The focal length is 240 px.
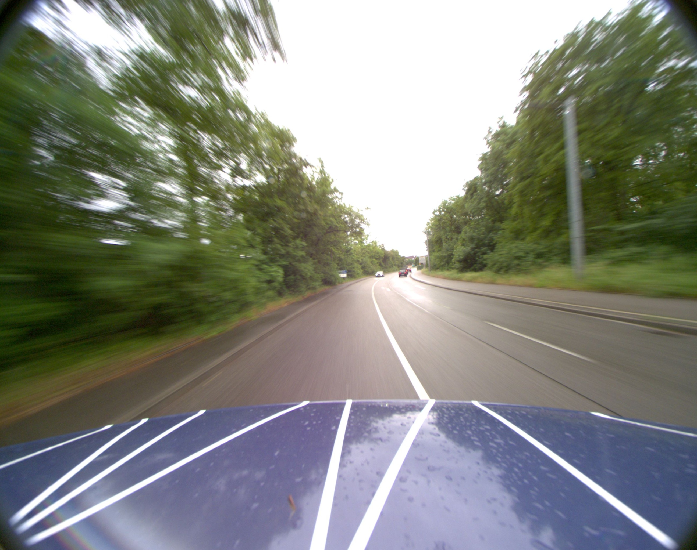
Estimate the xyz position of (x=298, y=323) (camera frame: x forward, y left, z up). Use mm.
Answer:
(8819, 1840, -1653)

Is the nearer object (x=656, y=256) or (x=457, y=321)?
(x=457, y=321)

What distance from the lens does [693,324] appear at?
5723 mm

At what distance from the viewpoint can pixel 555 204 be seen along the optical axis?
16790 millimetres

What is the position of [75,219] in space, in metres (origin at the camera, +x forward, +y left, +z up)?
(4.41, 4.95, 1.04)

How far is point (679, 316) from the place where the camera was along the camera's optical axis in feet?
21.0

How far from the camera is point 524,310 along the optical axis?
9.69 m

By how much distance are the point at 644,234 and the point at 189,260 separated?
21.7 metres

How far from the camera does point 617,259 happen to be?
41.0 ft

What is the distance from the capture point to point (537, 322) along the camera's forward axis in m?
7.57

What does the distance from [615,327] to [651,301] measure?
355 cm

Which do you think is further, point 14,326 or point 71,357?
point 71,357

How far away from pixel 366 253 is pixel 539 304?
59.8 m

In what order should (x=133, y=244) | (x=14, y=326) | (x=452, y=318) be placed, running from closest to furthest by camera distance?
(x=14, y=326) → (x=133, y=244) → (x=452, y=318)

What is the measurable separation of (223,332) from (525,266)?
1923 centimetres

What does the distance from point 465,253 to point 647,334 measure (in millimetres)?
21755

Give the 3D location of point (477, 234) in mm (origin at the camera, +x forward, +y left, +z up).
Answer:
(27736, -14502, 4871)

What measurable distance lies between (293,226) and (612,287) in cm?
1567

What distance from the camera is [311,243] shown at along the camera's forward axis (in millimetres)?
23770

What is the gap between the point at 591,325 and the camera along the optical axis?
6.82 metres

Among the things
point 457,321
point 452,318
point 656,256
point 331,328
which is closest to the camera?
point 331,328

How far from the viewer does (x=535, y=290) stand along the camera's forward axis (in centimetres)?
1371

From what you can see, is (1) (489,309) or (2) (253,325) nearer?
(2) (253,325)
